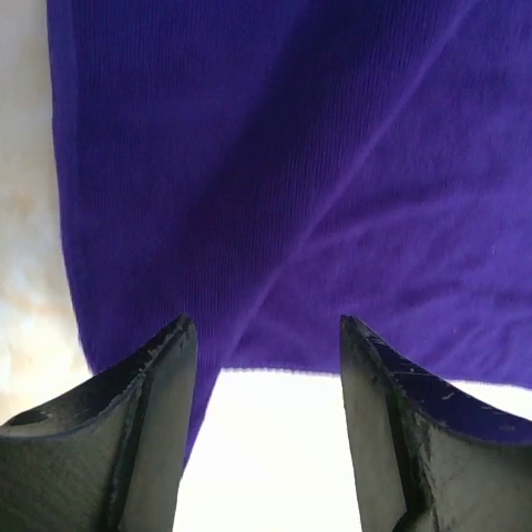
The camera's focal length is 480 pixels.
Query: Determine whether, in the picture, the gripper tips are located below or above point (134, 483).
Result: Above
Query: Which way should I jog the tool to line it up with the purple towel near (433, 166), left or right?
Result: Right
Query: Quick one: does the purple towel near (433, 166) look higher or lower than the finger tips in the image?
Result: Higher
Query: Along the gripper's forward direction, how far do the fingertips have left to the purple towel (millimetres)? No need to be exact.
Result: Approximately 72 millimeters
